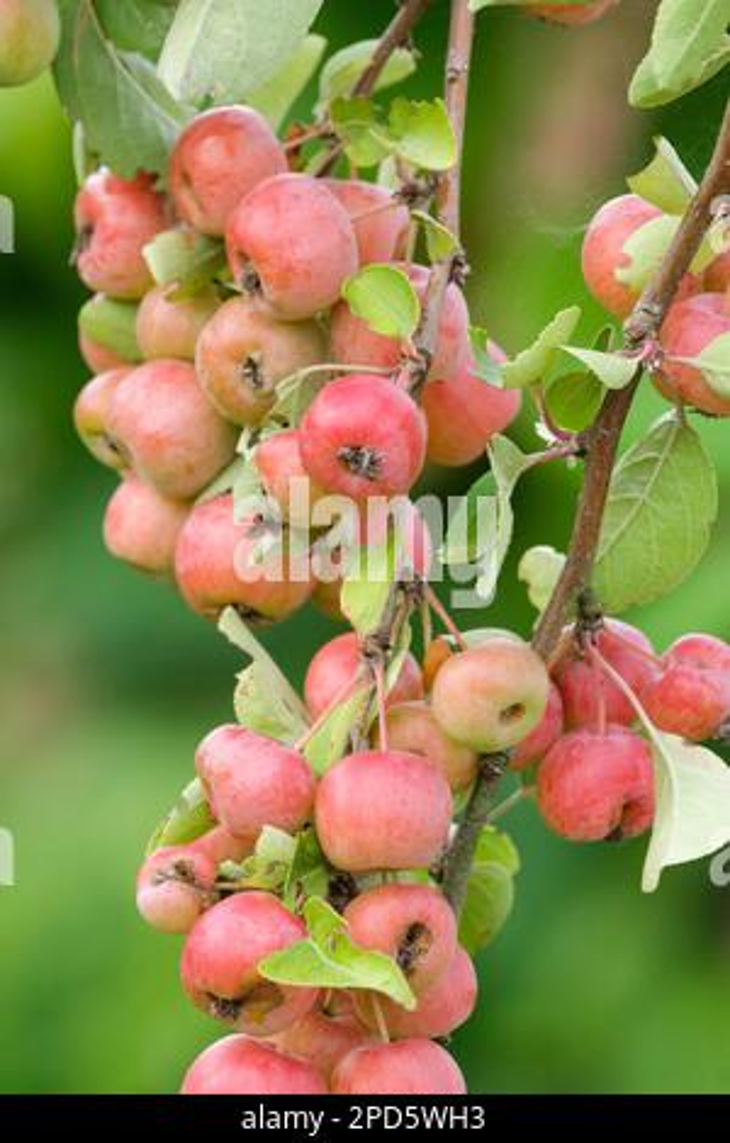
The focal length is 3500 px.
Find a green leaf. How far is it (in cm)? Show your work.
Location: (655, 516)
Endpoints: (624, 609), (684, 424)
Span in the image = √((684 − 624)² + (609 − 424)²) = 194 px
Physical span ≈ 4.9 cm
Depth = focal length × physical span ÷ span in the image = 3500 × 4.9 ÷ 194 = 88.4 cm
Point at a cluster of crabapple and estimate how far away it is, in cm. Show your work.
Location: (222, 567)
Endpoints: (237, 108), (361, 1085)
Span in the image = √((361 − 237)² + (1085 − 108)²) = 985 px
Physical span ≈ 23.9 cm
Depth = focal length × physical span ÷ span in the image = 3500 × 23.9 ÷ 985 = 84.9 cm
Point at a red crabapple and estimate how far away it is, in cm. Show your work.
Location: (239, 961)
Endpoints: (229, 898), (259, 1034)
Span in the image = √((259 − 229)² + (1034 − 898)²) = 139 px
Physical span ≈ 3.1 cm
Depth = focal length × physical span ÷ span in the image = 3500 × 3.1 ÷ 139 = 78.1 cm
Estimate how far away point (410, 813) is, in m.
0.790
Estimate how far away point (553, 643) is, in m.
0.843
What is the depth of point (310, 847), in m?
0.810
